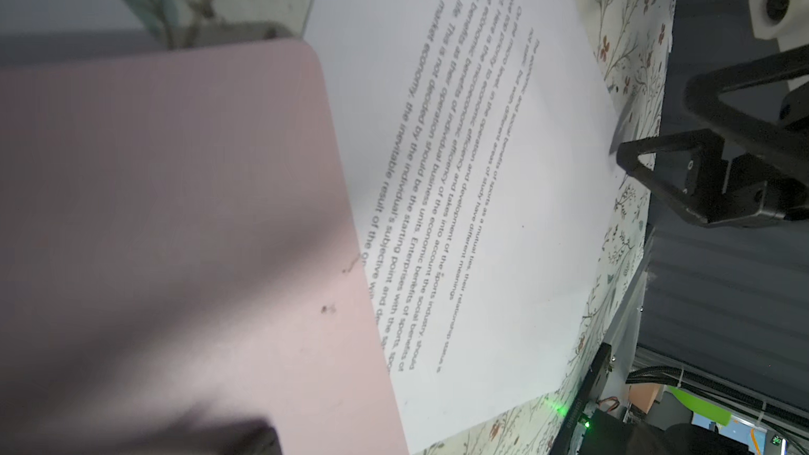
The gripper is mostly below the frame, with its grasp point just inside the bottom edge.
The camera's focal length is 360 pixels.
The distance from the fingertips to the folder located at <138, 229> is 8.3 cm.
